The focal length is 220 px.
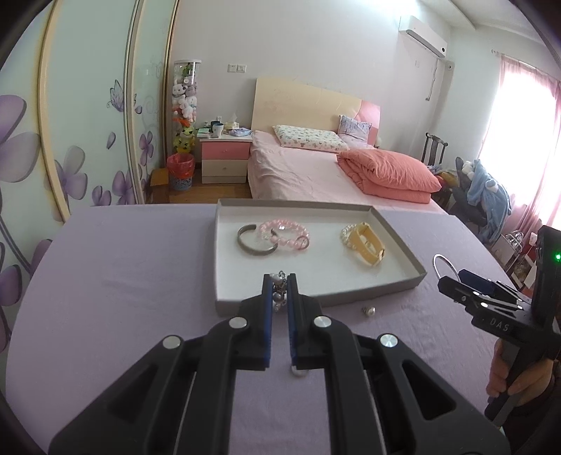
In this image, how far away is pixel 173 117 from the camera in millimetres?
1621

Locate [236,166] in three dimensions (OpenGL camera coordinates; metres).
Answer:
(-0.404, 0.571, -1.903)

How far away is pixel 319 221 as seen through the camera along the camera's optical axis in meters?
0.413

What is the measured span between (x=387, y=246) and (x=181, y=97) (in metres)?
1.942

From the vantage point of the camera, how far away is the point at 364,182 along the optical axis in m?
1.320

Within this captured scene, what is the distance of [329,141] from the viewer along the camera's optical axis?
72.17 inches

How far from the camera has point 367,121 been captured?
7.073ft

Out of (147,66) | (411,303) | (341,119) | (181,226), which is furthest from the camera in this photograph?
(341,119)

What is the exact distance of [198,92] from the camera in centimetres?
166.3

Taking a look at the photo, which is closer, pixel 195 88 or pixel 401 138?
pixel 195 88

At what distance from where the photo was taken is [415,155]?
2684 mm

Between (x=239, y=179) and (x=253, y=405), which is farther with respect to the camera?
(x=239, y=179)

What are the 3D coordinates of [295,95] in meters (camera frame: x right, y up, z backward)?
(0.151, 1.328, -1.851)

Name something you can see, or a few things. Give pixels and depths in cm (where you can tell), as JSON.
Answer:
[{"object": "cream watch", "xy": [366, 241], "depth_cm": 36.5}, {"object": "purple worktop", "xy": [122, 298], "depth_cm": 21.4}, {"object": "metal cuff", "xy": [255, 240], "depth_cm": 34.5}, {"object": "pink bead bracelet", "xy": [286, 232]}, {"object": "small beaded charm", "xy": [279, 292]}]

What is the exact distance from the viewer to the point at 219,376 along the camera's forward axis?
46 millimetres

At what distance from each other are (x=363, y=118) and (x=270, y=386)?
260.8 cm

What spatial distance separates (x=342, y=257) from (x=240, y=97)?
2.033 meters

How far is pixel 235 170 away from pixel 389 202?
135.8 cm
